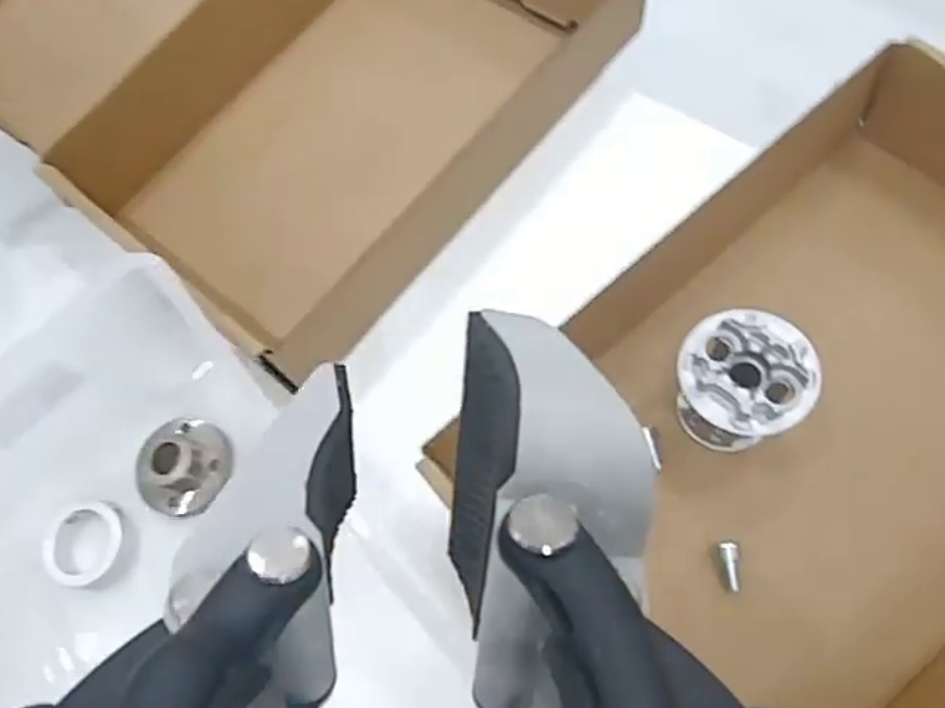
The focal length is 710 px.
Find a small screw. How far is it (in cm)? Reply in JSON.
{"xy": [729, 561], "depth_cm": 32.0}
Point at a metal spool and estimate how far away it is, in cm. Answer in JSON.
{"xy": [750, 379], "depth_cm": 30.9}
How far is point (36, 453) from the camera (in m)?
0.384
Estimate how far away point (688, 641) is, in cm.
31.8
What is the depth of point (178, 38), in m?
0.438
